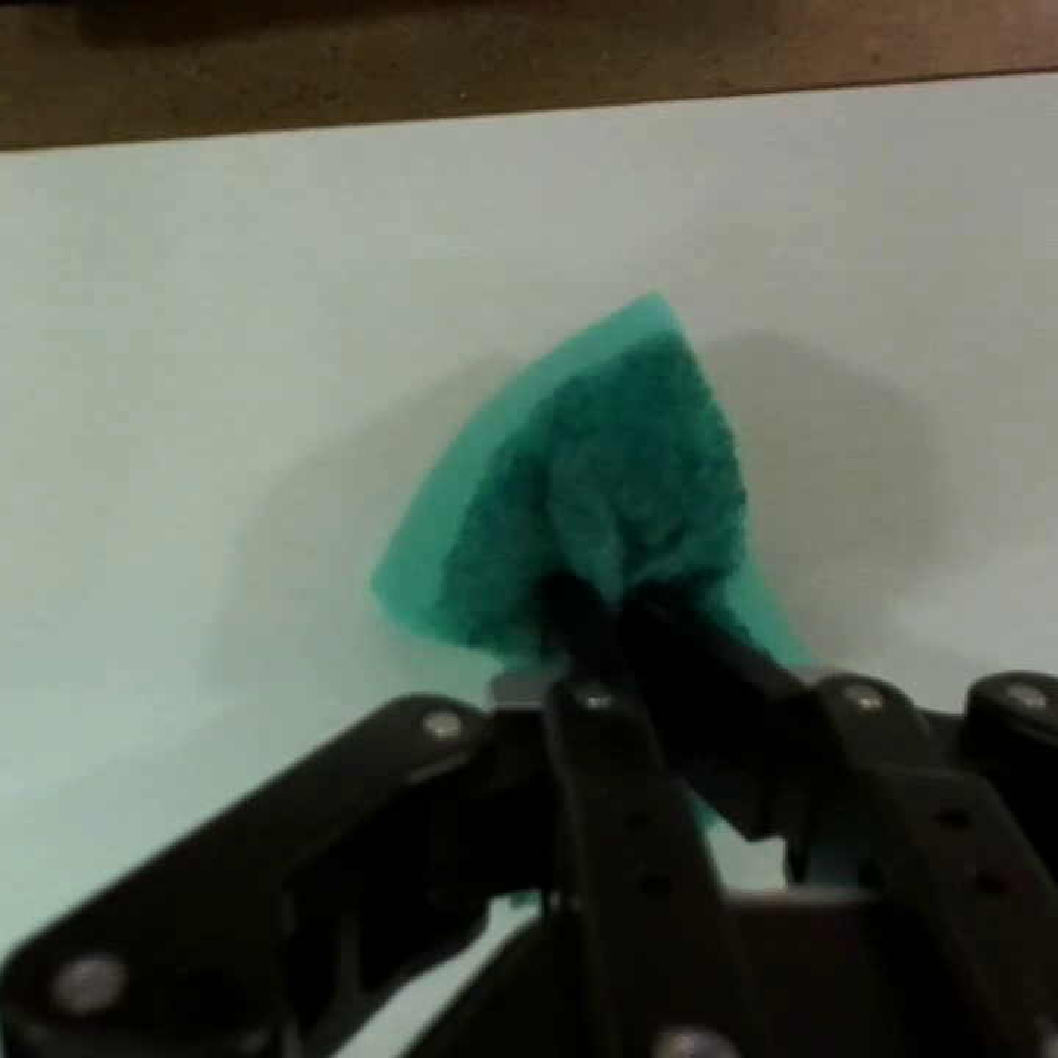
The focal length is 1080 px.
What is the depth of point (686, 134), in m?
0.17
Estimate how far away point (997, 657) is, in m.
0.19
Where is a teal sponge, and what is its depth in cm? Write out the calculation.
Location: (617, 456)
Opposite edges: (376, 594), (743, 473)
Size in pixels = √((743 - 376)² + (594 - 473)²) = 386 px
Physical size ≈ 6.1 cm
Depth = focal length × physical size / size in pixels = 1080 × 6.1 / 386 = 17.1 cm
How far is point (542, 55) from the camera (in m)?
0.85
